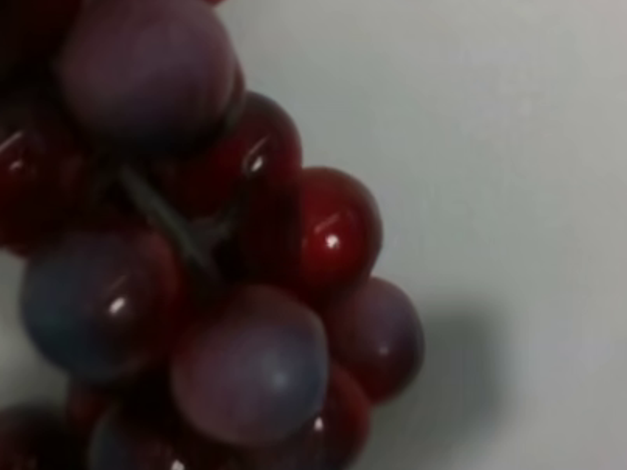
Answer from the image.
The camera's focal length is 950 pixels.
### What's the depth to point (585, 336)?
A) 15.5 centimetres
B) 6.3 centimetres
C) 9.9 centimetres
A)

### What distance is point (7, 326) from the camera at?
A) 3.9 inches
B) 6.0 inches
B)

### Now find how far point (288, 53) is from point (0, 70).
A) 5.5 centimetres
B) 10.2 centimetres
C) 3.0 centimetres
A)

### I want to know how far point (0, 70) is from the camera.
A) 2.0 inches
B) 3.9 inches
B)

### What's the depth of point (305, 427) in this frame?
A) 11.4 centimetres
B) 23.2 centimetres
A)

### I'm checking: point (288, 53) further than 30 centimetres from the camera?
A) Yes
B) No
B)

